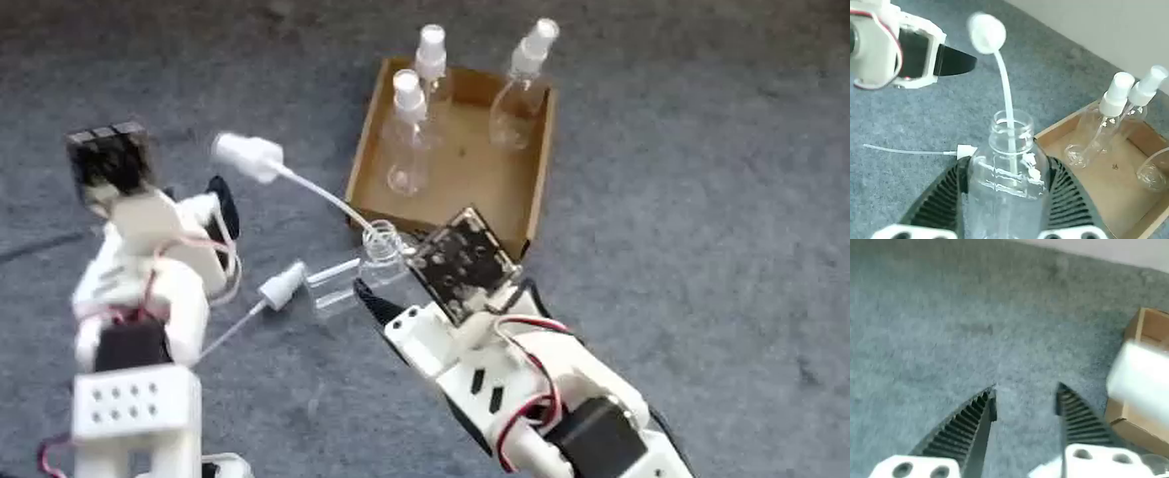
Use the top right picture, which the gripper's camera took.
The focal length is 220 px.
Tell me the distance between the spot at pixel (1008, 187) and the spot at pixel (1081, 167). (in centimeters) approx. 20.8 cm
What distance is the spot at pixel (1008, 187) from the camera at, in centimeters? approx. 12.1 cm
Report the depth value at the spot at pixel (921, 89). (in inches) approx. 14.1 in
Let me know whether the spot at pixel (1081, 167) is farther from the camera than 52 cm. no
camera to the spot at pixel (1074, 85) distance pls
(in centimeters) approx. 40.8 cm
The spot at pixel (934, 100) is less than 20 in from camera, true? yes
